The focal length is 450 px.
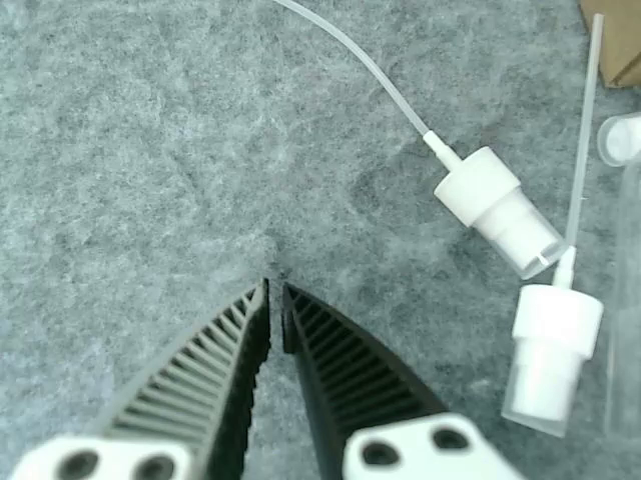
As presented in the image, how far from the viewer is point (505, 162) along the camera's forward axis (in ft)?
0.51

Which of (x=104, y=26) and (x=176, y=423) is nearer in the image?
(x=176, y=423)

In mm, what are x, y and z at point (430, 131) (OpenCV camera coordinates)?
(38, -38, 154)

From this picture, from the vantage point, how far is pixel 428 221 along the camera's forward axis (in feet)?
0.50

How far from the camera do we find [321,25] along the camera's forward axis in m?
0.17

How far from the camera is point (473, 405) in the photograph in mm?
138

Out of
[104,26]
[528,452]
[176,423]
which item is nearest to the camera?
[176,423]

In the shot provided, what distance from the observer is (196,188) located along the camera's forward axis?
0.16 meters

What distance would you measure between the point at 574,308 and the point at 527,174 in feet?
0.17

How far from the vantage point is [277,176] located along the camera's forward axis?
158 mm

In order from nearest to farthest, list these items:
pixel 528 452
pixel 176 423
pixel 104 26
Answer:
pixel 176 423
pixel 528 452
pixel 104 26

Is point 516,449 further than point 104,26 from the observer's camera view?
No

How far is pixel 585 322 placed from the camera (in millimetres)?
122

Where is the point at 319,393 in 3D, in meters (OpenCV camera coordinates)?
(0.000, 0.031, 0.093)

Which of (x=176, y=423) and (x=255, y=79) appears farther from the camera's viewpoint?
(x=255, y=79)

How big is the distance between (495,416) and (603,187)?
0.277ft

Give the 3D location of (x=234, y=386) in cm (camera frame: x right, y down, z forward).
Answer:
(-1.7, 3.0, 9.5)

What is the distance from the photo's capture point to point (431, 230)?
0.15 meters

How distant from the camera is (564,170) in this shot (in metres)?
0.15

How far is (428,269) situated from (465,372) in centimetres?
3.4

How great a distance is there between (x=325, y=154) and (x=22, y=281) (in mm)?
112

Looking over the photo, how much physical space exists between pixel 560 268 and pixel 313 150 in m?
0.09

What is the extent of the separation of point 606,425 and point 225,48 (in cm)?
18.0
